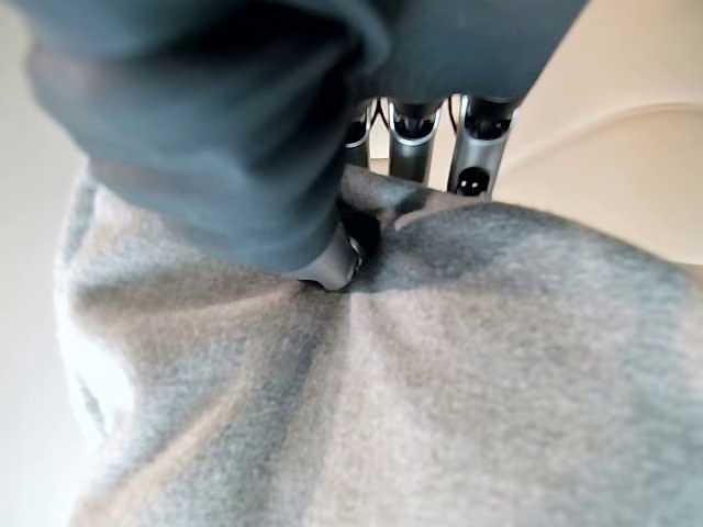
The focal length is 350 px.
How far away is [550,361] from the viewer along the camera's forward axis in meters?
0.09

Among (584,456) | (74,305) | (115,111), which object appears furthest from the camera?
(74,305)

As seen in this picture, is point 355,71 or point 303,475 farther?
point 303,475

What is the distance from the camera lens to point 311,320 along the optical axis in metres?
0.10

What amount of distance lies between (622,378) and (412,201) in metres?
0.07

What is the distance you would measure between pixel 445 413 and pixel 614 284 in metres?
0.06

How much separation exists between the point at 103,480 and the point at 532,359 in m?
0.11

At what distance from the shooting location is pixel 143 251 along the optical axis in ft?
0.31

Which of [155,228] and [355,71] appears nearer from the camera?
[355,71]

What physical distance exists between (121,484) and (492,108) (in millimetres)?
133

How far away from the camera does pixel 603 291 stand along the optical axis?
0.09m

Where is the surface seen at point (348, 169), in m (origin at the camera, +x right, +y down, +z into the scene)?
(0.005, -0.039, 0.122)

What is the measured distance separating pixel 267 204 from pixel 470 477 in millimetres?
77

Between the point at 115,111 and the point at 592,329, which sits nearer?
the point at 115,111

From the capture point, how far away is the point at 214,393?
0.304 ft

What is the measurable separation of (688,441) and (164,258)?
0.437 ft

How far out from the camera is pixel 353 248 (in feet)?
0.34

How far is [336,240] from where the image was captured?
0.09 m

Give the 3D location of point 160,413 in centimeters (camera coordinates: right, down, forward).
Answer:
(-4.5, 3.5, 9.0)

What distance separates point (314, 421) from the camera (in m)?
0.10

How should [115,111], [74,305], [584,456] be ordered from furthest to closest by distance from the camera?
[74,305]
[584,456]
[115,111]

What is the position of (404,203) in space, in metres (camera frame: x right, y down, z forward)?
(0.022, -0.024, 0.110)

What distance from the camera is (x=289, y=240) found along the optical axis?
7.8 centimetres
